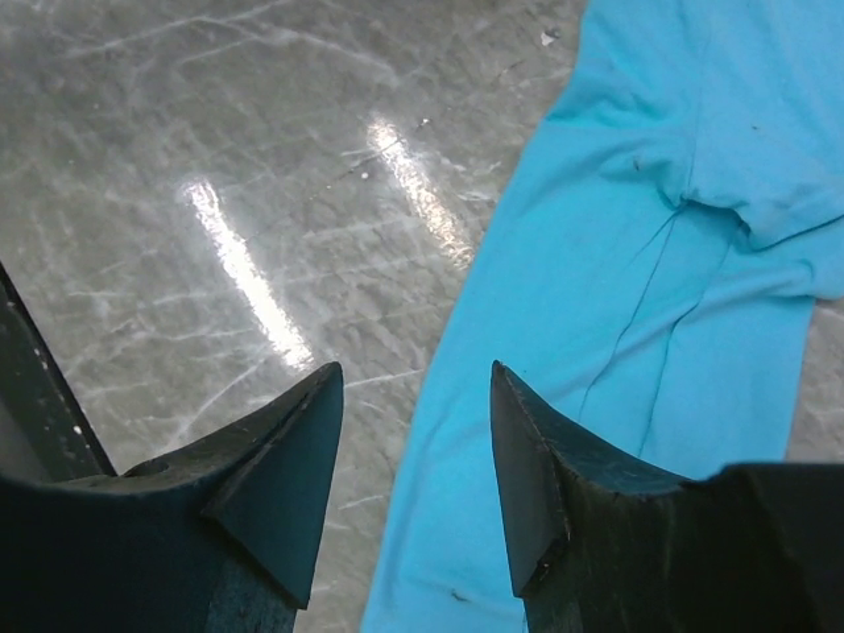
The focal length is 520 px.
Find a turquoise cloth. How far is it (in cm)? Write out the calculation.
Location: (663, 244)
Edge pixels: (473, 268), (797, 389)
Apparent size = √((797 − 473)² + (389 − 268)²) = 346 px
Physical size ≈ 22.3 cm
Depth = focal length × physical size ÷ apparent size = 520 × 22.3 ÷ 346 = 33.5 cm
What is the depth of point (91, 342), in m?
0.361
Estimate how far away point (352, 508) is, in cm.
34.0
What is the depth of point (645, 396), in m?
0.333
